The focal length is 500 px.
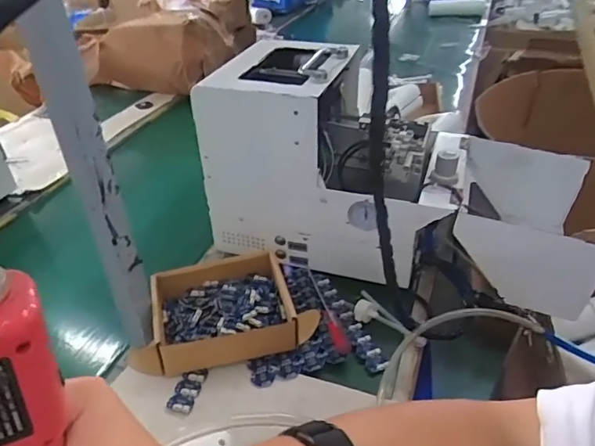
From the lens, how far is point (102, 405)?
0.211 meters

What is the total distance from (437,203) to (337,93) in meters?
0.252

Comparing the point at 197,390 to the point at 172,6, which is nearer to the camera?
the point at 197,390

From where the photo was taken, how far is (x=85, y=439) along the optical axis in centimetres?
19.7

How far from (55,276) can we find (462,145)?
817 millimetres

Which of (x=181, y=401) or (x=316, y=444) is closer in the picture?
(x=316, y=444)

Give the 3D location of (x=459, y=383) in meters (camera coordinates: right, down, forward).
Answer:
(0.482, 0.477, 1.470)

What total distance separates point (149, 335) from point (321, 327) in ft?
0.707

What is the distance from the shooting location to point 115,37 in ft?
4.206

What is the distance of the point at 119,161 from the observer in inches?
50.80

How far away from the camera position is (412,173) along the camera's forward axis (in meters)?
0.650

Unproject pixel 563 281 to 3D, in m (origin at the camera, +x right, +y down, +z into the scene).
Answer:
(0.325, 0.071, 0.605)

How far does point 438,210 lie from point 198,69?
91.4cm

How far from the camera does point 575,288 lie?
1.990 feet

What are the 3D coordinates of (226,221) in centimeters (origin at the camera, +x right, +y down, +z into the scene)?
(-10.4, -0.3, 73.1)

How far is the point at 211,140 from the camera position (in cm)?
65.3

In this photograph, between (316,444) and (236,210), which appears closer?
(316,444)

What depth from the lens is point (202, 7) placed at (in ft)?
4.748

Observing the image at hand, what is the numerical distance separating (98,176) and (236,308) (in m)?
0.240

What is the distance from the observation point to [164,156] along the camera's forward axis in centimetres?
129.5

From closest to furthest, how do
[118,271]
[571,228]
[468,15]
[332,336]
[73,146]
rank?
1. [73,146]
2. [118,271]
3. [332,336]
4. [571,228]
5. [468,15]

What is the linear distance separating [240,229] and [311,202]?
0.421 ft

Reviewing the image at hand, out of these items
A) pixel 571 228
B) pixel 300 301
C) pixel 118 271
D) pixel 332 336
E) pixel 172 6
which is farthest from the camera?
pixel 172 6
